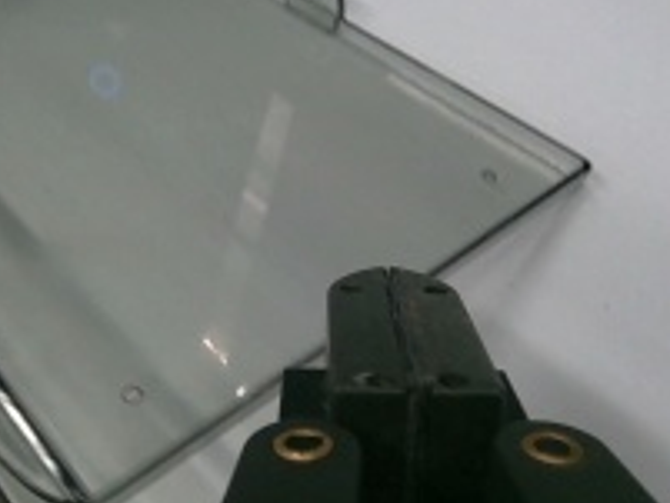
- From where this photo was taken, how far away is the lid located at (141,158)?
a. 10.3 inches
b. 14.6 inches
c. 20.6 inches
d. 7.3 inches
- d
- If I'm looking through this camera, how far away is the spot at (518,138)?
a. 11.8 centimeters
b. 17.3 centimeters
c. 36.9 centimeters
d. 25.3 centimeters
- b
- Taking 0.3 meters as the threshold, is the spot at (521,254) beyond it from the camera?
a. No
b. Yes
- a
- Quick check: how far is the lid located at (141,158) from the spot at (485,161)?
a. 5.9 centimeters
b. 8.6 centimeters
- b
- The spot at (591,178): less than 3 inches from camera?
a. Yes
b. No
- b
